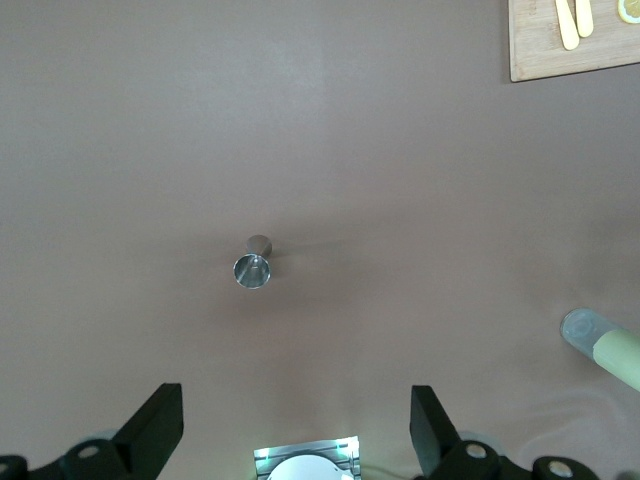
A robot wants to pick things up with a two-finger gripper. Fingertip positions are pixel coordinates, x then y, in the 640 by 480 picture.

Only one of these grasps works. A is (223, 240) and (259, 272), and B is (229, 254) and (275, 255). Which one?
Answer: B

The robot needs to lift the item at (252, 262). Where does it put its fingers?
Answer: [[229, 261], [276, 264]]

